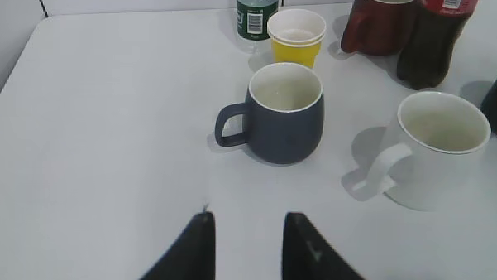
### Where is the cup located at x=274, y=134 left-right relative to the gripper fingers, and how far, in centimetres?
3.2cm right

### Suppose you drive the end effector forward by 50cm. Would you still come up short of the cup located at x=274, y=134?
No

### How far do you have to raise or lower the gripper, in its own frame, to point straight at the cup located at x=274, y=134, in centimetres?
7.3cm down

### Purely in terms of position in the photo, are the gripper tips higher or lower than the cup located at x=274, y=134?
Lower

